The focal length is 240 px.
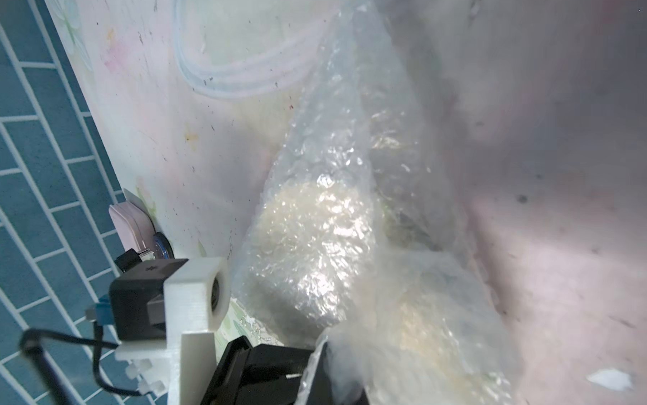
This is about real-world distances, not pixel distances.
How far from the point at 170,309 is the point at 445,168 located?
129mm

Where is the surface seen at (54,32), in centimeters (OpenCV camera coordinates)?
(-38.1, -22.4, 35.4)

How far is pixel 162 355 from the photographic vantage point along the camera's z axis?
0.362 ft

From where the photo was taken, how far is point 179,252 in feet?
1.12

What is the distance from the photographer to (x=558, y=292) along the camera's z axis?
0.09 meters

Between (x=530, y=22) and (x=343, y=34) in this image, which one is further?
(x=343, y=34)

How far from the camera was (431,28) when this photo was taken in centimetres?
8.8

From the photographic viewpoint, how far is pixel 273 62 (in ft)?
0.44

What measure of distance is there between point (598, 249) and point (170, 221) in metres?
0.38

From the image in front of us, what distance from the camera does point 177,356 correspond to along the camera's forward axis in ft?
0.36

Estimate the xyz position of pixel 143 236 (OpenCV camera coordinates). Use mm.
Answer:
(-266, 48, 359)

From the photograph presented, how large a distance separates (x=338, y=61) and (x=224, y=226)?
0.18 meters

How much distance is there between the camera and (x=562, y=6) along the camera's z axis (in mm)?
68

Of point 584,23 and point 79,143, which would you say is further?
point 79,143

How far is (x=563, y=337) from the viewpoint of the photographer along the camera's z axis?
0.308 feet

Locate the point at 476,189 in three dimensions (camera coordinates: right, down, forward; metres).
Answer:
(0.061, -0.005, 0.095)

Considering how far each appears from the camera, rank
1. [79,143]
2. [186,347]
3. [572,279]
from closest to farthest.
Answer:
[572,279] → [186,347] → [79,143]

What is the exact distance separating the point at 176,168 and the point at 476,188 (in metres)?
0.27

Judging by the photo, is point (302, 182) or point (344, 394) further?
point (302, 182)

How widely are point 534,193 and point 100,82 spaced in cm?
42.7

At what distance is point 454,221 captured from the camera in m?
0.10

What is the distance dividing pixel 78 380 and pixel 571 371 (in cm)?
72.4

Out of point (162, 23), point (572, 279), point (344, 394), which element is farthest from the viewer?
point (162, 23)
